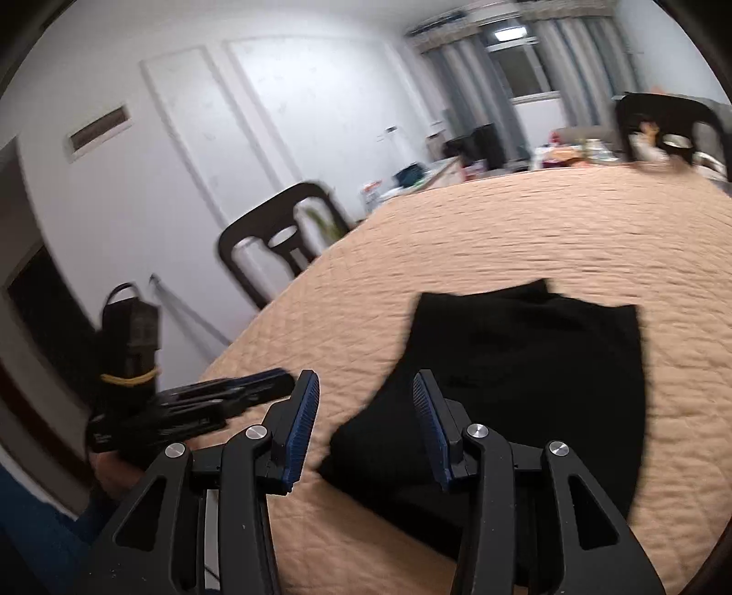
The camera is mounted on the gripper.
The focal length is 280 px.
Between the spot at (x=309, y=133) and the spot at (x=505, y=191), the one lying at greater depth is the spot at (x=309, y=133).
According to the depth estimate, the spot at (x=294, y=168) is one hundred seventy-one centimetres from the camera.
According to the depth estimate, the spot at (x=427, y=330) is twenty-five centimetres from the camera.
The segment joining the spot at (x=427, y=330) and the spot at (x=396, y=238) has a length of thirty-one centimetres.
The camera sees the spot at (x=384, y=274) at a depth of forty-three centimetres.
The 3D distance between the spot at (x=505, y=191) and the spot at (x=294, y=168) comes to one hundred sixty centimetres.
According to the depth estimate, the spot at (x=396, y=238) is fifty-three centimetres from the camera.
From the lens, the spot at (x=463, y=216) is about forty-eight centimetres away.
